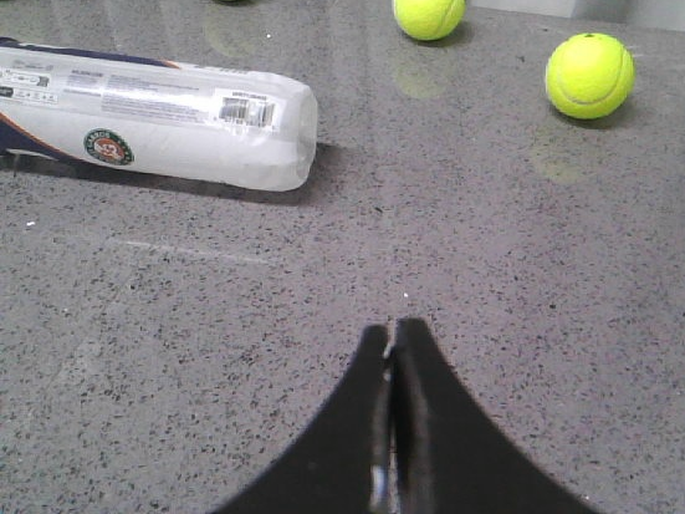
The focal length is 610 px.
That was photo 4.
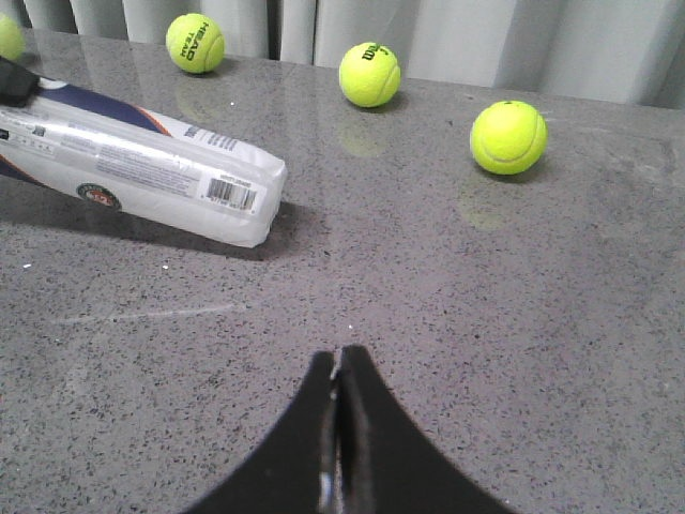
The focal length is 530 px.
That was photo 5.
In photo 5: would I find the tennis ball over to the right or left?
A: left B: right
B
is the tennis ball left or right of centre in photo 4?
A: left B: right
B
